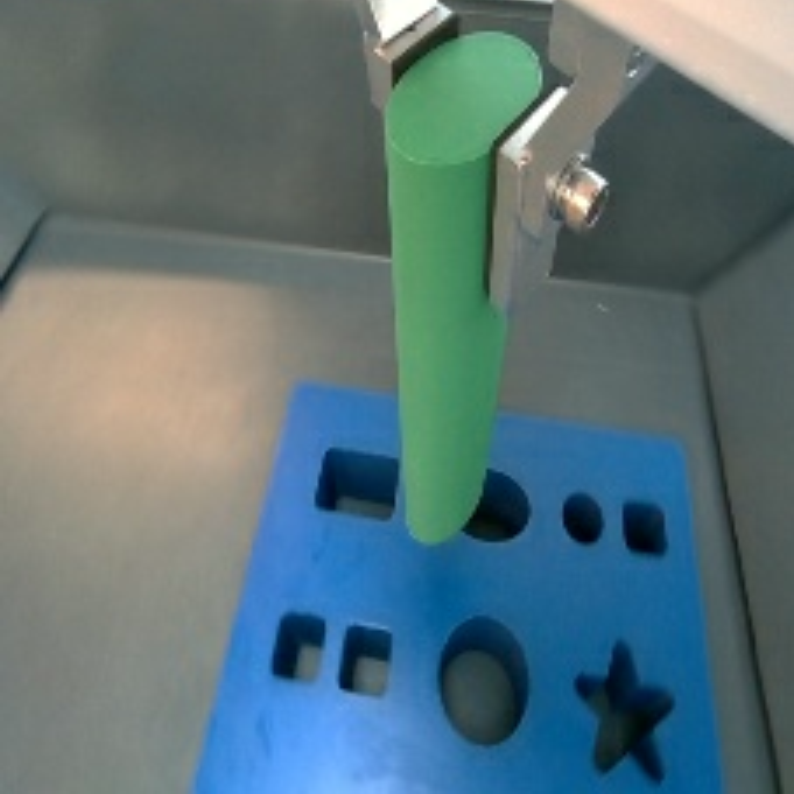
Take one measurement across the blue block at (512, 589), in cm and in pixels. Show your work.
Actual span ≈ 22.7 cm
Edge pixels: (246, 589), (697, 589)
Span in the image = 697 - 246 = 451 px
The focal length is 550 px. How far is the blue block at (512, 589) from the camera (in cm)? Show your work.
Depth = focal length * actual span / span in the image = 550 * 22.7 / 451 = 27.7 cm
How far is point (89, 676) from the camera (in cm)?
29.5
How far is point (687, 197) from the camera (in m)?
0.39
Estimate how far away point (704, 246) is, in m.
0.41
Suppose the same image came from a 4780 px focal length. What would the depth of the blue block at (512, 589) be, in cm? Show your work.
Depth = focal length * actual span / span in the image = 4780 * 22.7 / 451 = 240.6 cm
